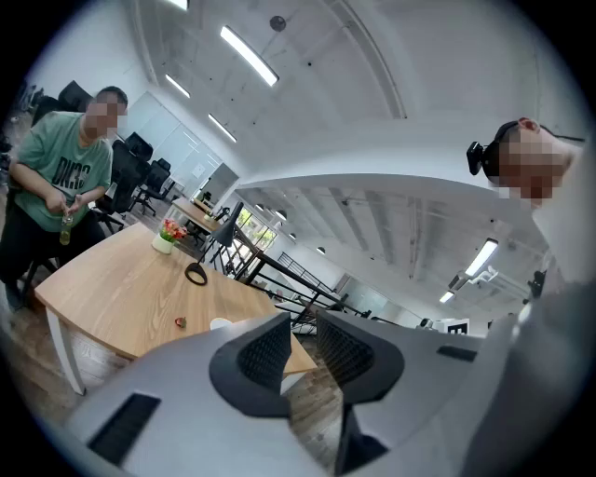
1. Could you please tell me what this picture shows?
It shows a wide-angle view past a pair of gripper jaws toward a wooden table in an office, with a person in a green T-shirt seated on the left and another person on the right.
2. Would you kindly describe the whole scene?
A fisheye camera looks past two dark, textured gripper jaws toward a light wooden table holding a dark desk lamp, red flowers in a pale pot and a small reddish item. A person in a green T-shirt sits at the left holding a bottle, while another person wearing something dark on their head leans in from the right. Behind them is a bright office with black chairs, white walls and long ceiling lights.
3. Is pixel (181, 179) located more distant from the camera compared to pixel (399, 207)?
Yes.
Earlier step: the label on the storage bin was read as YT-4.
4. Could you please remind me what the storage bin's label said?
It said YT-4.
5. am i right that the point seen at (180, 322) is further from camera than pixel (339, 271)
No.
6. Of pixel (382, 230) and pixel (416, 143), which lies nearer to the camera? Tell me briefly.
Going with pixel (416, 143).
